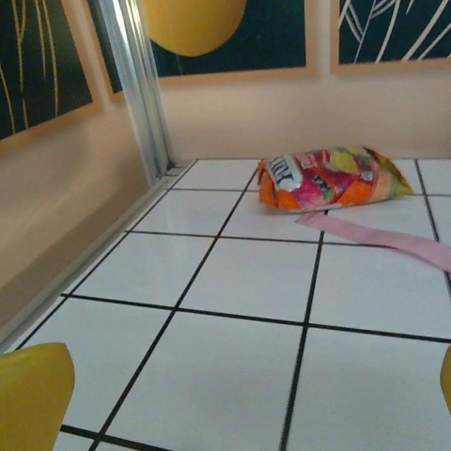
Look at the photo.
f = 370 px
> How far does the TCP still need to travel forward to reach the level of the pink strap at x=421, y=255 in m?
~0.196 m
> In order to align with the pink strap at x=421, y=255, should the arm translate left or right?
right
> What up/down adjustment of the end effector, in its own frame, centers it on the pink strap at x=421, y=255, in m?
0.084 m down
